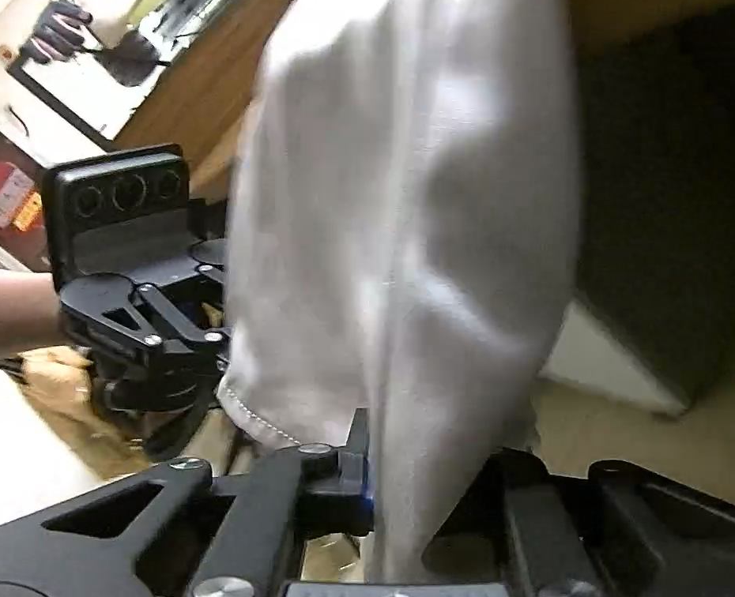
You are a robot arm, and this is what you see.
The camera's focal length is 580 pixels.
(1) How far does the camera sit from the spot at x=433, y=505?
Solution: It's roughly 7.9cm from the lens.
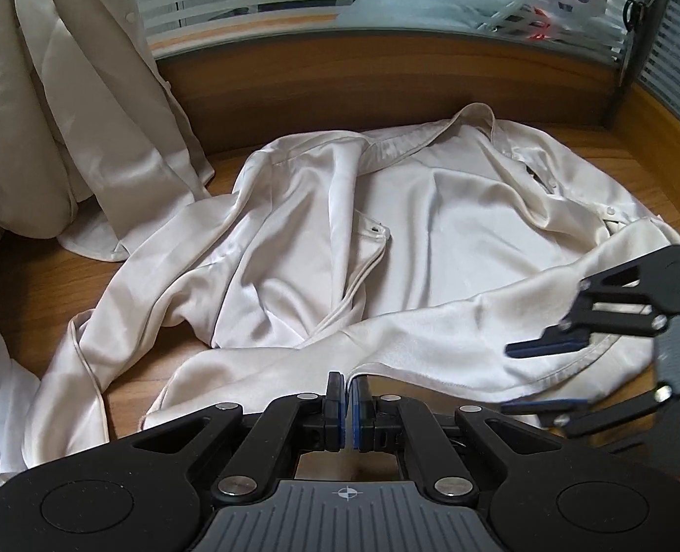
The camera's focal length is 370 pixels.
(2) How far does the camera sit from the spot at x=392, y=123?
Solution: It's roughly 40.7cm from the lens.
